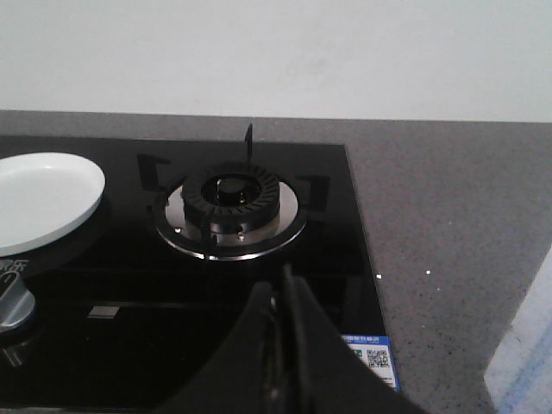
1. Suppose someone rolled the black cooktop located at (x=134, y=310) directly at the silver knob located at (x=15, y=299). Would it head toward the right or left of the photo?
Left.
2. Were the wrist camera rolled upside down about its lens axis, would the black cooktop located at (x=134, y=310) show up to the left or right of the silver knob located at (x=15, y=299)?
Left.
